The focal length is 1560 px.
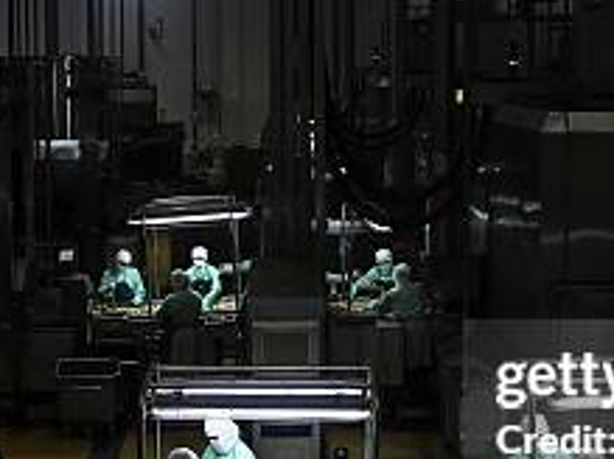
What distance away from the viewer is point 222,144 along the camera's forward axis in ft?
92.3

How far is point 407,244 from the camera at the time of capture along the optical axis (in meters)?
15.1

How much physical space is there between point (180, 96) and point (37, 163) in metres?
15.2

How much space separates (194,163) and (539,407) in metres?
18.0

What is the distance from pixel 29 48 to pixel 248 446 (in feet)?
51.5

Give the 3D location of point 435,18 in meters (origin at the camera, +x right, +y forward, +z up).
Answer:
(1.00, 12.11, 1.65)

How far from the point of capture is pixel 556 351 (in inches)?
391

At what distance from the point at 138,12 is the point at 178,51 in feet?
6.53

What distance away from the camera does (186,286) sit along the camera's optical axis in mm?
12655

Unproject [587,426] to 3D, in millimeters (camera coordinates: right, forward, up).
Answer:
(1454, 8088, -1025)

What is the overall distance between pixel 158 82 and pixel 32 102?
1596 cm

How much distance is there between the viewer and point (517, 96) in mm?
12168

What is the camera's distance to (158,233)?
51.0ft

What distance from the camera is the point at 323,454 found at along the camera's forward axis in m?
8.89

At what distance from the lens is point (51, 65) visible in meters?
15.5

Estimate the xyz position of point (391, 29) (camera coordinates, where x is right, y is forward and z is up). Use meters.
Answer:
(0.94, 17.43, 2.25)

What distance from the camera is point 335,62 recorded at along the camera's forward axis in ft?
69.6
